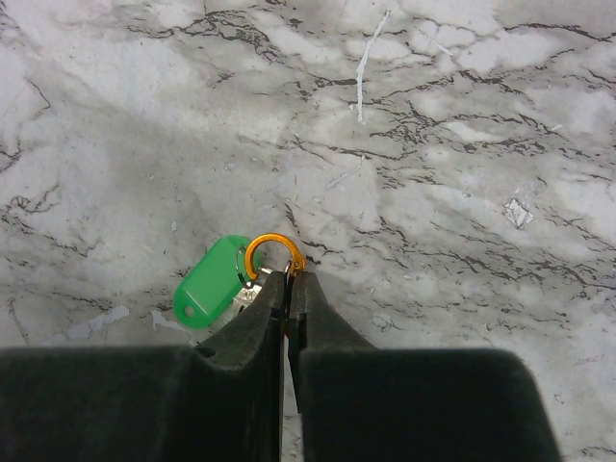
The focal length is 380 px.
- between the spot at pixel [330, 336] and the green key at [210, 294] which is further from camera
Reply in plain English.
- I think the green key at [210, 294].
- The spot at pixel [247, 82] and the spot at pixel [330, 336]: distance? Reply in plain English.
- Estimated: 116mm.
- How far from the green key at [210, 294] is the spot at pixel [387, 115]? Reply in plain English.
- That's roughly 104mm.
